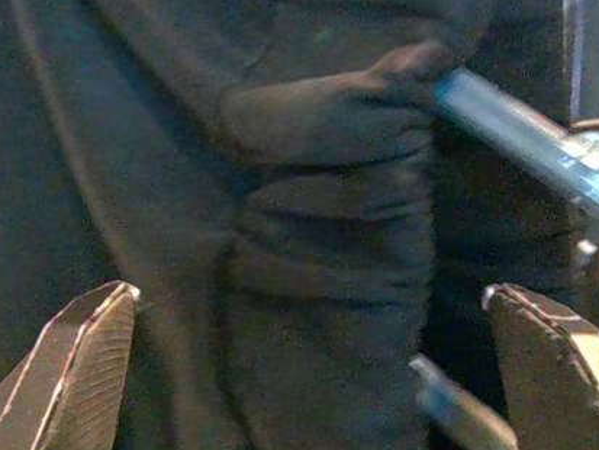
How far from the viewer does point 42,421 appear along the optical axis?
69 millimetres

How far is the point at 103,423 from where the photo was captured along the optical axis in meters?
0.086

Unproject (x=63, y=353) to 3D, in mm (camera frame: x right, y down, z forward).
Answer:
(-33, 18, 79)

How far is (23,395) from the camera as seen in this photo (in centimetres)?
7.3

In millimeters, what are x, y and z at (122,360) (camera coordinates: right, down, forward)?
(-29, 23, 96)

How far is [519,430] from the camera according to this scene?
9.7cm

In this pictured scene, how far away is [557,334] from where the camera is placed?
0.280 ft

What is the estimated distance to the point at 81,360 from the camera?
7.9cm

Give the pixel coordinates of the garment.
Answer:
(280, 247)

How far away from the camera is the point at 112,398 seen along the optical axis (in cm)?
9.0

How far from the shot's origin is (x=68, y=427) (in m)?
0.073
